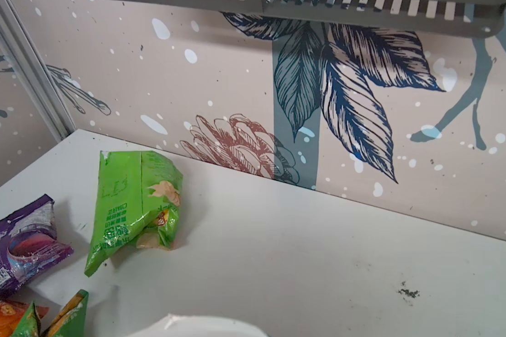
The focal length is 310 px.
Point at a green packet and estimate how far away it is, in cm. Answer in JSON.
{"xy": [139, 178], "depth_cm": 49.0}
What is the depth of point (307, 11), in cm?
27.2
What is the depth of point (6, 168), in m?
0.680
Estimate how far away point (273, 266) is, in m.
0.477
